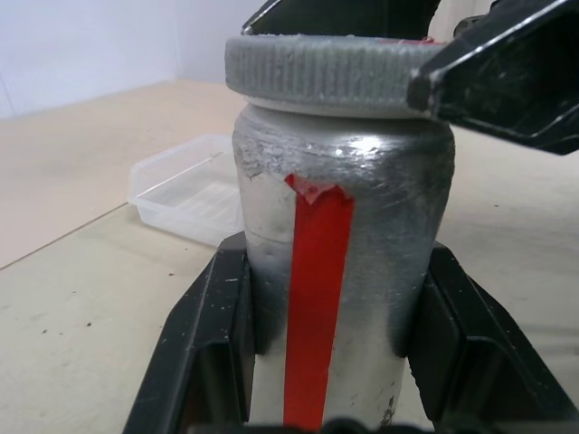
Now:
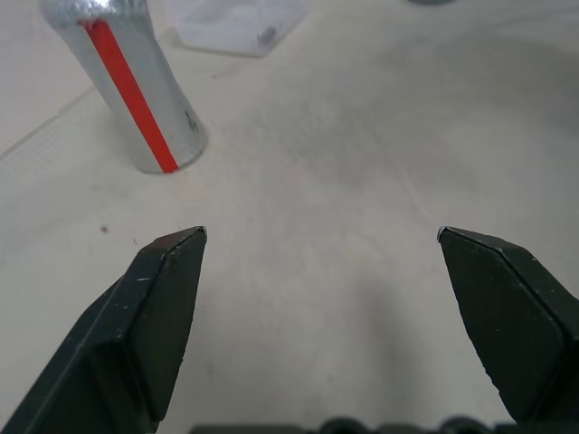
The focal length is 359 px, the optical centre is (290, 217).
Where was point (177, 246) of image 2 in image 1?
on the gripper
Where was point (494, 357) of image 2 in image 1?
on the gripper
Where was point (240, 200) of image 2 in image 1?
out of view
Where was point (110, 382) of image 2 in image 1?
on the gripper
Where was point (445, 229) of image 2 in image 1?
on the gripper
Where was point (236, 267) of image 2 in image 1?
out of view
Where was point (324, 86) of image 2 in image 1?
hidden
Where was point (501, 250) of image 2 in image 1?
on the gripper
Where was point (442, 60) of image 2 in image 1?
hidden
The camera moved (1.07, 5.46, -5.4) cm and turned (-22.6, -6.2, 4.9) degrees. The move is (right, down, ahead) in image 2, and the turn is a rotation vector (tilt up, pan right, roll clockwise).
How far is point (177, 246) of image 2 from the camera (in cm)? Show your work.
In image 1: it moves with the camera, so can't triangulate
Depth by eye ≈ 8.3 cm
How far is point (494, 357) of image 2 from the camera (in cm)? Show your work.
In image 1: it moves with the camera, so can't triangulate
Depth by eye ≈ 7.8 cm
